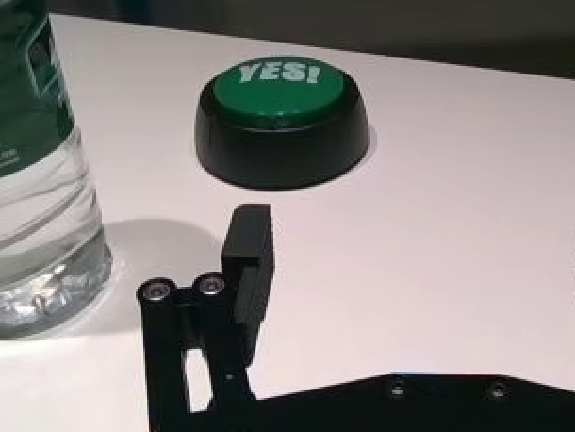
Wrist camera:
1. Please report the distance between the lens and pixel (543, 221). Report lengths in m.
0.317 metres
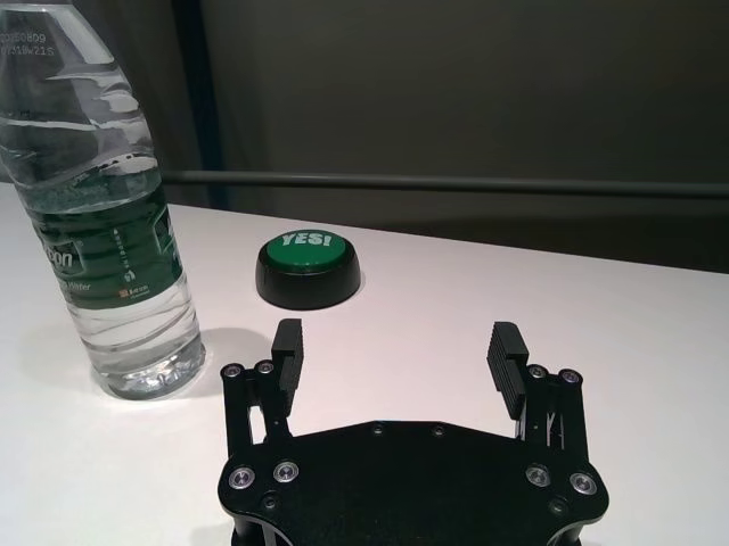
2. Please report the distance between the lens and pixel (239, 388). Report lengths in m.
0.139 metres
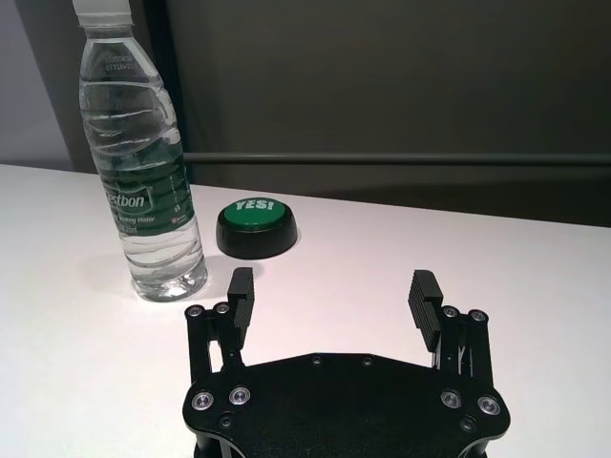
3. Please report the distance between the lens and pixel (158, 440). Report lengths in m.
0.218 metres
